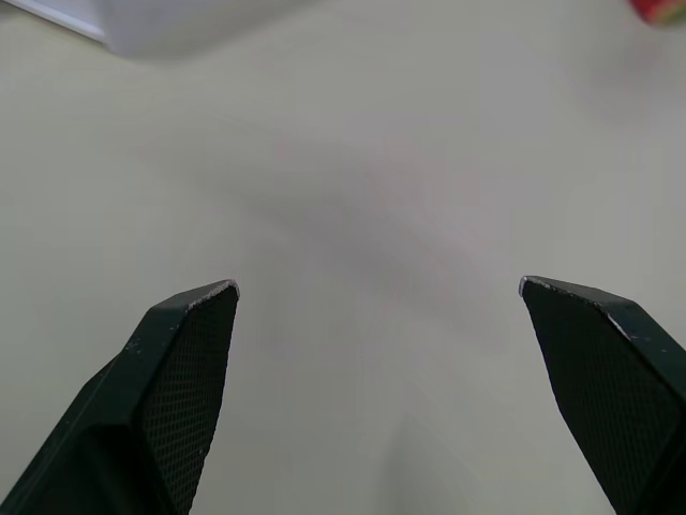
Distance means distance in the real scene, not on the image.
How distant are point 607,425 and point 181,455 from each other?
70mm

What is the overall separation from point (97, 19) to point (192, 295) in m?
0.28

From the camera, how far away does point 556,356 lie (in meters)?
0.09

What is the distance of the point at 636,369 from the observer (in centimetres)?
6.3

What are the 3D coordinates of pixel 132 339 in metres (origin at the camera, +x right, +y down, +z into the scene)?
(-0.033, 0.014, 0.065)

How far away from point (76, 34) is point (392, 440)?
0.34m

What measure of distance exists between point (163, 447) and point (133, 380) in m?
0.01

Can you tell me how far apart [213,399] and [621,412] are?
0.238 ft

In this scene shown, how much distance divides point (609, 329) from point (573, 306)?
0.036 ft

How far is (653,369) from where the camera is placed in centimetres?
6.0

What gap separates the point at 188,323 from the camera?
7.0 centimetres

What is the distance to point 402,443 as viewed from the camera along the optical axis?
0.11 m

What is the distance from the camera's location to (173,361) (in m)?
0.06

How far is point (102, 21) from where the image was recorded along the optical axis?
267mm

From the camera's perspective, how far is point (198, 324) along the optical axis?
2.95 inches

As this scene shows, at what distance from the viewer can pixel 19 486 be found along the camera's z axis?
0.170 feet

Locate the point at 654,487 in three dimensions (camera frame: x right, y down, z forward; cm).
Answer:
(4.5, 3.4, 6.1)

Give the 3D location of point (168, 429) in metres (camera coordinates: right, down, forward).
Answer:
(-0.026, 0.026, 0.062)
